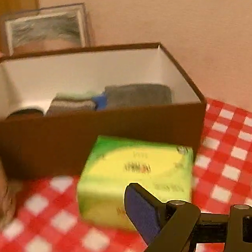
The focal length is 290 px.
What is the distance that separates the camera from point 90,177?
0.34 metres

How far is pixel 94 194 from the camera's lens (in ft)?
1.09

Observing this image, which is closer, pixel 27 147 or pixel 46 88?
pixel 27 147

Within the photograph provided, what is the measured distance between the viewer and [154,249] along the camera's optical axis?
0.07m

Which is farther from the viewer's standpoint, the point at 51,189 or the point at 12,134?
the point at 51,189

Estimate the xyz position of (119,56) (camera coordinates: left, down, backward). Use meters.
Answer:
(0.011, -0.143, -0.599)

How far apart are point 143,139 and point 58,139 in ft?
0.40

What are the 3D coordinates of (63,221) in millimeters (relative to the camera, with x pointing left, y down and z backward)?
(80, 130, -381)

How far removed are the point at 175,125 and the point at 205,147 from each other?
0.12 m

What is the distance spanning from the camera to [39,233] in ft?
1.20

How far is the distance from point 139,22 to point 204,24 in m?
0.16

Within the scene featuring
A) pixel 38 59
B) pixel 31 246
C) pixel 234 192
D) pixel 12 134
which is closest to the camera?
pixel 31 246

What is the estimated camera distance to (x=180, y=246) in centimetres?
7.4

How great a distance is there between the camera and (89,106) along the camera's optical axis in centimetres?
53.3

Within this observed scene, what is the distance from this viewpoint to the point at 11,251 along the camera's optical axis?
0.34 meters

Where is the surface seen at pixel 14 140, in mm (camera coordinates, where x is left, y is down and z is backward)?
(153, 20, -388)

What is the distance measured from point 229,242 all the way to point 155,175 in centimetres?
26.9

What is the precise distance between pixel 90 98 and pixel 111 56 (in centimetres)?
10.5

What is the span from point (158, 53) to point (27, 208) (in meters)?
0.40

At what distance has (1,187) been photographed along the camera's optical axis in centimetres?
34.8

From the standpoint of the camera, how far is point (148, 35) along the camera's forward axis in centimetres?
67.4

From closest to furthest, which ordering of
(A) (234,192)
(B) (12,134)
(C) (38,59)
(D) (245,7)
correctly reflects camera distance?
(B) (12,134)
(A) (234,192)
(D) (245,7)
(C) (38,59)

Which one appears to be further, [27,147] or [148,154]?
[27,147]
